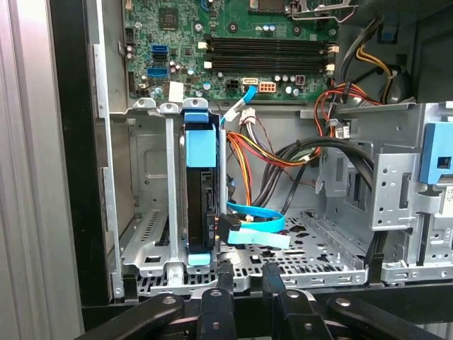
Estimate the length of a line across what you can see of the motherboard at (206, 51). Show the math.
Actual span ~ 23.5 cm
Edge pixels: (125, 51), (331, 51)
Span in pixels = 331 - 125 = 206 px
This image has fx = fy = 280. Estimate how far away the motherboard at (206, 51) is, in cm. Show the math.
Depth = focal length * actual span / span in pixels = 280 * 23.5 / 206 = 31.9 cm
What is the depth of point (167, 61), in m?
0.32
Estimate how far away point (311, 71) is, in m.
0.33
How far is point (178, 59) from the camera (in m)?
0.32
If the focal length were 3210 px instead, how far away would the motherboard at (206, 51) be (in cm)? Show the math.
Depth = focal length * actual span / span in pixels = 3210 * 23.5 / 206 = 366.2 cm
